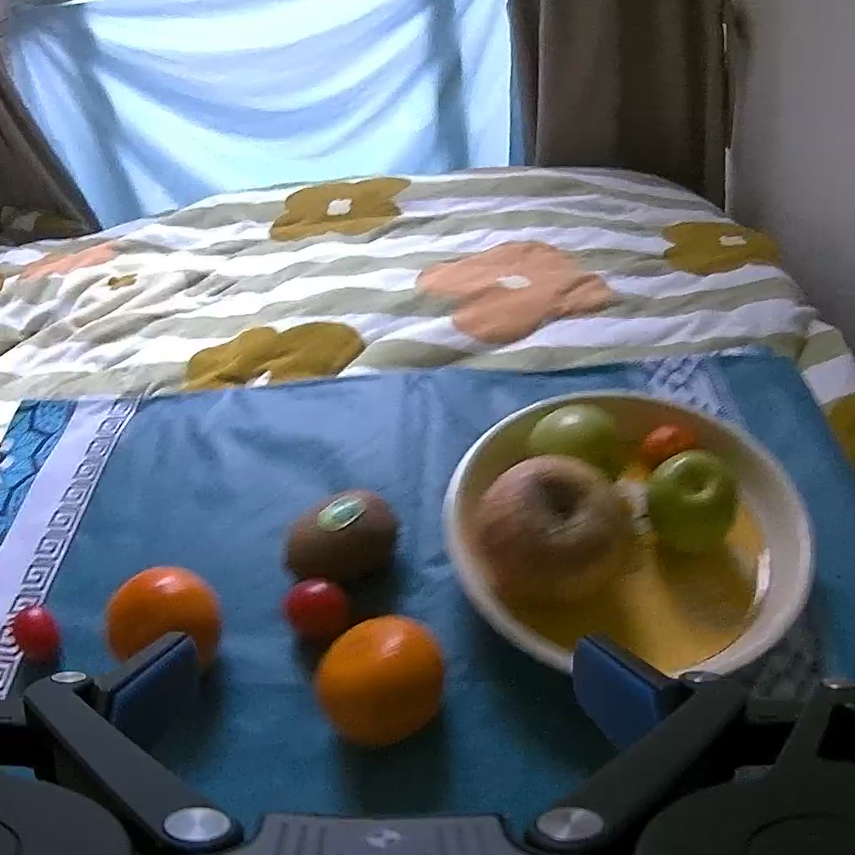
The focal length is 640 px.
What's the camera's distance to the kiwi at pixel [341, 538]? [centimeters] 32.9 centimeters.
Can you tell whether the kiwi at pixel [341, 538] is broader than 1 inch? Yes
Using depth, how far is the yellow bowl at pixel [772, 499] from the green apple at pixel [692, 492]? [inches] ~2.7 inches
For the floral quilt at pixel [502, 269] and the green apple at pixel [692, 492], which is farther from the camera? Looks like the floral quilt.
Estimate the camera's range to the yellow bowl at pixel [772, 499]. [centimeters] About 31.6 centimeters from the camera.
